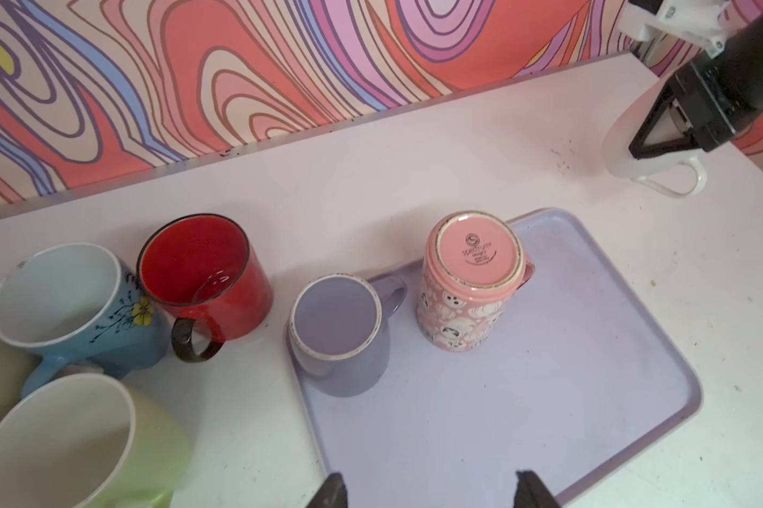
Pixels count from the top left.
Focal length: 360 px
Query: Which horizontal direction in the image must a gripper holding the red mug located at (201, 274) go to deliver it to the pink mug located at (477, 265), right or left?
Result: right
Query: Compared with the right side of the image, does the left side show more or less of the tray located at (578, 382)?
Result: less
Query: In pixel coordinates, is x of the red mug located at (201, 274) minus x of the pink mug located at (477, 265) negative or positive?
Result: negative
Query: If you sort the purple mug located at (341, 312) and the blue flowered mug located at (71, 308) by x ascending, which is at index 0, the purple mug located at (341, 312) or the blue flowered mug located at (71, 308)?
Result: the blue flowered mug
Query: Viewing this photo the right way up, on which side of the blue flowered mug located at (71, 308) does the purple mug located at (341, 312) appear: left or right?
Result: right
